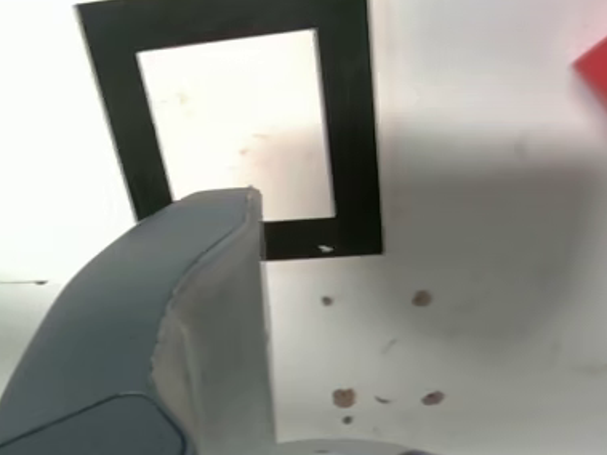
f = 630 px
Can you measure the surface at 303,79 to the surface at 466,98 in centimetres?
That's roughly 5.5 centimetres.

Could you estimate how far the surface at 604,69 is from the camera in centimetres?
Approximately 19.0 centimetres.

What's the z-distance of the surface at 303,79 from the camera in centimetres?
The camera is 21.6 centimetres from the surface at 303,79.

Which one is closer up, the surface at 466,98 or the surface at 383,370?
Looks like the surface at 466,98.

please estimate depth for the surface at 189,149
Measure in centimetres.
That's 23.2 centimetres.

